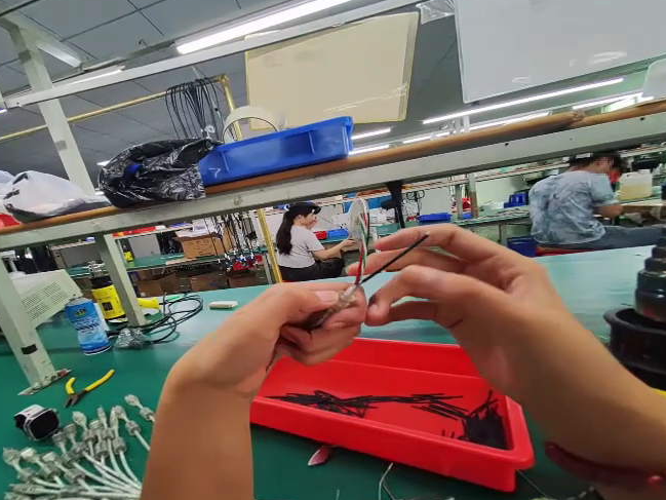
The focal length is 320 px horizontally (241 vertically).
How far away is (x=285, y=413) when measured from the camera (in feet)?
1.14

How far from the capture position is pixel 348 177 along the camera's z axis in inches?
19.87

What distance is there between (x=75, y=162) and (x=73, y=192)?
43.8 cm

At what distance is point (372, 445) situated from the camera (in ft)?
1.06

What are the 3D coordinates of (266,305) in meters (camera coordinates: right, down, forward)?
(-0.032, 0.036, 0.150)

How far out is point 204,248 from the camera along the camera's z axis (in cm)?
358.3

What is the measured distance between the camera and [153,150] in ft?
1.56

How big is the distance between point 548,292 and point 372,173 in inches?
14.98

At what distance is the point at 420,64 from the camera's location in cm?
294.0

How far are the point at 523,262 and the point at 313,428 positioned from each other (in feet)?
1.05

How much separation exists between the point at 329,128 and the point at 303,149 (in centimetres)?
4.8

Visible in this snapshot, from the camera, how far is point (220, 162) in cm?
46.6

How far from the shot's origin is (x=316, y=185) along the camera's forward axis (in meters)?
0.50

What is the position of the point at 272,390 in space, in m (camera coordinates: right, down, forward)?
(-0.096, 0.297, 0.482)

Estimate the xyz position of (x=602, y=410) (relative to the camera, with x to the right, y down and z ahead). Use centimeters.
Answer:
(10.6, 8.8, 15.3)

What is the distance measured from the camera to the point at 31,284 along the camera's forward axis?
1.13m
